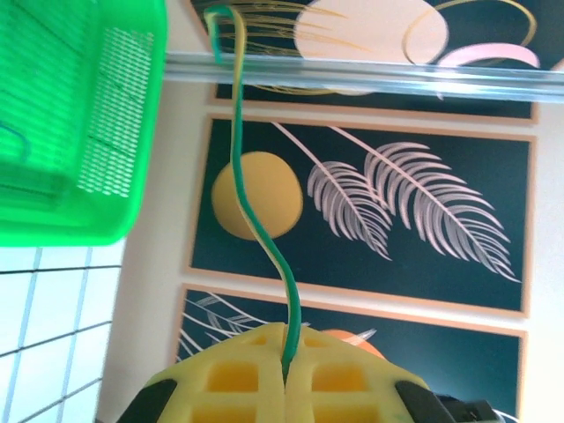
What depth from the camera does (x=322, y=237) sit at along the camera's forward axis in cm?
66.5

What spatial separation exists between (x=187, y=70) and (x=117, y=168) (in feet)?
1.080

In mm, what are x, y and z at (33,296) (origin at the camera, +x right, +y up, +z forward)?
(-323, -109, 452)

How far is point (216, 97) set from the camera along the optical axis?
72.4 cm

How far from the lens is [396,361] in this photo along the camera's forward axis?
24.37 inches

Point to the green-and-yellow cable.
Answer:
(234,150)

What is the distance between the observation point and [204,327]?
2.201 feet

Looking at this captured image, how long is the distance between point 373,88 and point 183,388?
2.302ft

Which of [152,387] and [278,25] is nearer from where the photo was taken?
[152,387]

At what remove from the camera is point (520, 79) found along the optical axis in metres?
0.621

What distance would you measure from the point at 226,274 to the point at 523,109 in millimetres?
638

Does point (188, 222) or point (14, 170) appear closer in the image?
point (14, 170)

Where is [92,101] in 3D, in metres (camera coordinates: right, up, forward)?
(-0.269, 0.160, 0.494)

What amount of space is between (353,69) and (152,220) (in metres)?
0.496

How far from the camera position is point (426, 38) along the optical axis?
0.566 metres

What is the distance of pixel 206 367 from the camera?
6.9 cm

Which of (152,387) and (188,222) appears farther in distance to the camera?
(188,222)

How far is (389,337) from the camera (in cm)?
62.5
